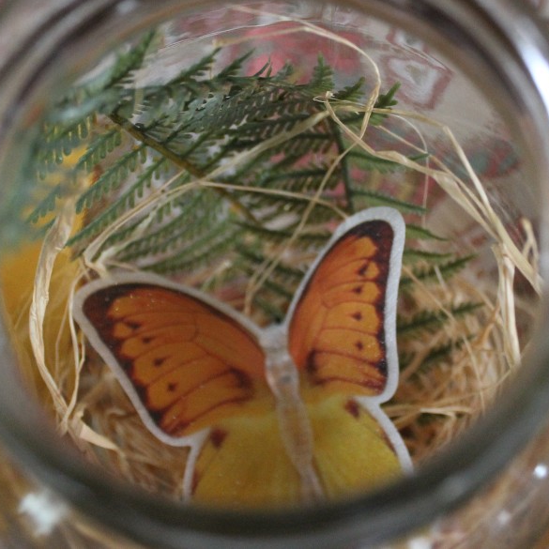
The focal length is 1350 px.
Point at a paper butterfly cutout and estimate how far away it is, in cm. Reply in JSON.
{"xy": [267, 375], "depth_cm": 24.9}
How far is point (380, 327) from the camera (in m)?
0.24
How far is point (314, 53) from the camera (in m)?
0.25
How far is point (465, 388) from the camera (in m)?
0.25
